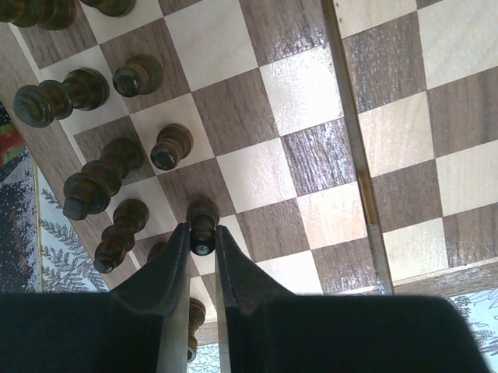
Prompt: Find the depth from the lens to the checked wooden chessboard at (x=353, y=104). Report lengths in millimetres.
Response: Somewhere near 138 millimetres.

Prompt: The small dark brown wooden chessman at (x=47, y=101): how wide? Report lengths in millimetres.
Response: That'd be about 12 millimetres.

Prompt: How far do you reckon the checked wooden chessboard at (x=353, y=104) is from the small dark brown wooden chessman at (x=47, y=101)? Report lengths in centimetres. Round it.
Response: Just about 12 centimetres.

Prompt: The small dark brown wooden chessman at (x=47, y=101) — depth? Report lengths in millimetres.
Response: It's roughly 105 millimetres from the lens.

